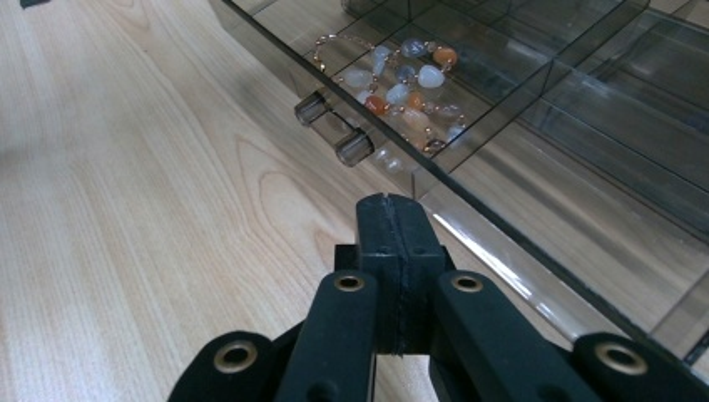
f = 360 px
**Which is the far one, the drawer at (534, 126) or the point at (393, 317)?
[A] the drawer at (534, 126) [B] the point at (393, 317)**
A

**Camera-to-knob at (335, 128) range?
[A] 6.1 centimetres [B] 12.6 centimetres**
B

**Between the point at (584, 141) and the point at (484, 74), which is at greater depth?
[A] the point at (584, 141) [B] the point at (484, 74)**
B

**Is the point at (198, 319) nearer than 8.3 centimetres to the camera or not?
[A] No [B] Yes**
A

**depth check: the point at (335, 143) vs the point at (358, 22), which is farther
[A] the point at (358, 22) [B] the point at (335, 143)**
A

**please estimate depth for the point at (306, 25)
[A] 23.8 centimetres [B] 15.8 centimetres**
A

